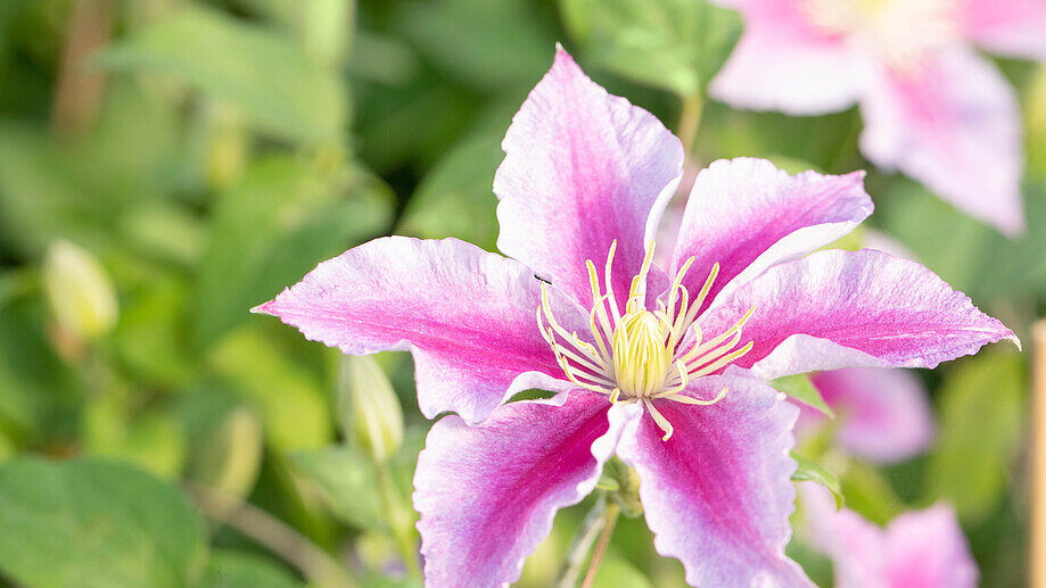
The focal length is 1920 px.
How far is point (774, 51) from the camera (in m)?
0.485
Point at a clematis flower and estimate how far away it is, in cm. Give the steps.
Location: (626, 345)
Endpoints: (270, 313), (958, 295)
Size in pixels = √((958 − 270)² + (313 − 295)²) = 688 px
Physical size ≈ 11.4 cm
Depth = focal length × physical size ÷ size in pixels = 1920 × 11.4 ÷ 688 = 31.8 cm
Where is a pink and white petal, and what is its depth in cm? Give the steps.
Location: (435, 320)
Endpoints: (285, 289), (585, 329)
Size in pixels = √((585 − 285)² + (329 − 289)²) = 303 px
Physical size ≈ 4.9 cm
Depth = focal length × physical size ÷ size in pixels = 1920 × 4.9 ÷ 303 = 31.0 cm
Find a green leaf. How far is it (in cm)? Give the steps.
Location: (240, 73)
Endpoints: (136, 33), (348, 113)
Size in pixels = √((348 − 136)² + (113 − 33)²) = 227 px
Physical size ≈ 5.5 cm
Depth = focal length × physical size ÷ size in pixels = 1920 × 5.5 ÷ 227 = 46.5 cm
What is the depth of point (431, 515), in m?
0.296
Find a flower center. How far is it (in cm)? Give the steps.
Location: (643, 341)
Endpoints: (541, 332), (749, 349)
Size in pixels = √((749 − 541)² + (349 − 332)²) = 209 px
Physical size ≈ 3.6 cm
Depth = focal length × physical size ÷ size in pixels = 1920 × 3.6 ÷ 209 = 33.1 cm
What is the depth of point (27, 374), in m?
0.506
